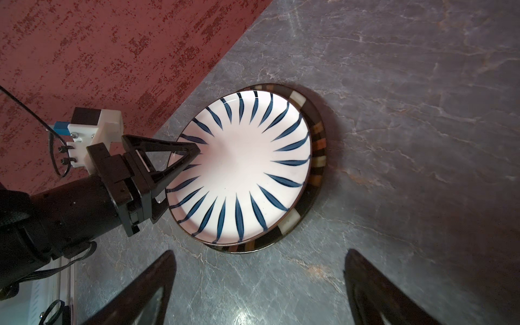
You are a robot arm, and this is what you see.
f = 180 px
How much farther forward along the gripper's pointing direction is the striped plate @ (231, 195) than the fingertips? Report lengths in millimetres. Roughly is fine. Reply in plain English.
Answer:
127 mm along the approach axis.
Would the gripper have to move left or right to meet the striped plate @ (231, 195)? Reply in plain English.
Answer:
Left, I think.
